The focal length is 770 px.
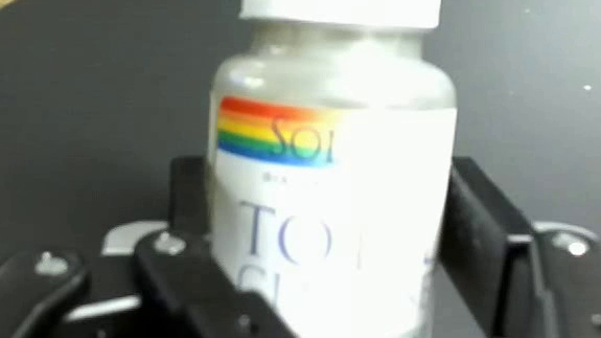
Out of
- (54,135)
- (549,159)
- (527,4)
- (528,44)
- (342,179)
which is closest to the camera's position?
(342,179)

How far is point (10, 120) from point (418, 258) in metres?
0.157

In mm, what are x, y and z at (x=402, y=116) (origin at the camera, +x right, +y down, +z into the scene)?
(18, -9, 138)

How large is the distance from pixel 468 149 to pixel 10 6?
0.183m

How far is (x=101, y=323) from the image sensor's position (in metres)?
0.113

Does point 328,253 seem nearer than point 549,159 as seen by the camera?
Yes

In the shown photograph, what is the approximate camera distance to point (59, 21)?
0.951 feet

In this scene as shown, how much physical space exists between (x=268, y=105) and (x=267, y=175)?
13 mm

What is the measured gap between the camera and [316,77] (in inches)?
5.37

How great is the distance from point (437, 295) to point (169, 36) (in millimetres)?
142

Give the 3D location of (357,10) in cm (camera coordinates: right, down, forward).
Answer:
(1.0, -2.8, 13.6)

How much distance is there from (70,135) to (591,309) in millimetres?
182

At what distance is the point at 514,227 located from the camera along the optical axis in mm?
141

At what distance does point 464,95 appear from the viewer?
1.013ft

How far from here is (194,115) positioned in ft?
0.879

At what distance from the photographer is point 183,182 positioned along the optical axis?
0.486 ft

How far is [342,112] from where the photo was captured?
13.5 centimetres

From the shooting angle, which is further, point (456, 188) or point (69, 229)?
point (69, 229)

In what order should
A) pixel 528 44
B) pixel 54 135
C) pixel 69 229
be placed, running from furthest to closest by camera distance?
pixel 528 44
pixel 54 135
pixel 69 229

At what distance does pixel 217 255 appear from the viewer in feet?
0.482

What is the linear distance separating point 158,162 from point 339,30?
0.401ft

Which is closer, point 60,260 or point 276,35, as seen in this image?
point 60,260

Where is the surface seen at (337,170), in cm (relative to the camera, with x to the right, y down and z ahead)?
(0.6, 0.0, 13.6)
